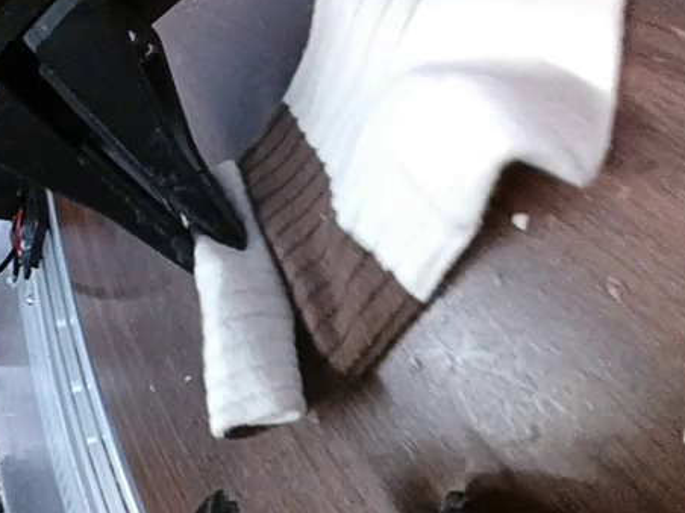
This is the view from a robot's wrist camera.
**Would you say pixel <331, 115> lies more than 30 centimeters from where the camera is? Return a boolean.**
false

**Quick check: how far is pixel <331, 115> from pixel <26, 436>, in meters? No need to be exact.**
0.45 meters

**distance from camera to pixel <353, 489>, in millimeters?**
115 millimeters

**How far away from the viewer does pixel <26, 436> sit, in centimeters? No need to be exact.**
40 centimeters

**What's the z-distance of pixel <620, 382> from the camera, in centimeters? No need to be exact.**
8 centimeters

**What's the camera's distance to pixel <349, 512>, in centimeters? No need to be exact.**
12 centimeters

